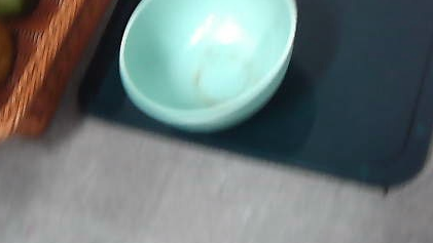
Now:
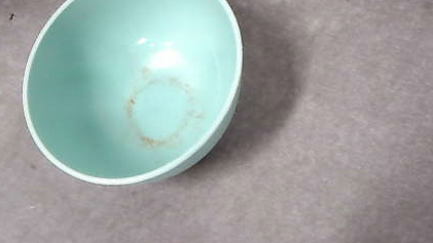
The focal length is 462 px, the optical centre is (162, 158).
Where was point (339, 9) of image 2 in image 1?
[268, 195]
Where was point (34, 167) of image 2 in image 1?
out of view
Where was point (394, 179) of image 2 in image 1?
out of view
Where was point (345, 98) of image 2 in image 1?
out of view
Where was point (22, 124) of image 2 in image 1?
out of view
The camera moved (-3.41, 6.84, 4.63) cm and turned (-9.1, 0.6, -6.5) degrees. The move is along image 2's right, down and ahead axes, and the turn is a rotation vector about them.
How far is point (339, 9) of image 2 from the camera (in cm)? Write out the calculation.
Same point in image 1: (268, 195)
Lens distortion: small
With the camera's turn undone = (268, 195) rotated by (9.1, -0.6, 6.5) degrees = (262, 133)
Parallax in y = 133 − 9 = 124 px
Pixels from centre = 133 − 158 = -25 px
Depth = (focal length × move down − pixels from centre × move ahead) ÷ parallax = (462 × 6.84 − (-25) × 4.63) ÷ 124 = (3160.08 − (-115.75)) ÷ 124 = 3275.83 ÷ 124 = 26.4 cm
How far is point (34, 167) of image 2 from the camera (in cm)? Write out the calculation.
Same point in image 1: out of view, so can't triangulate
Depth by eye ≈ 30.5 cm
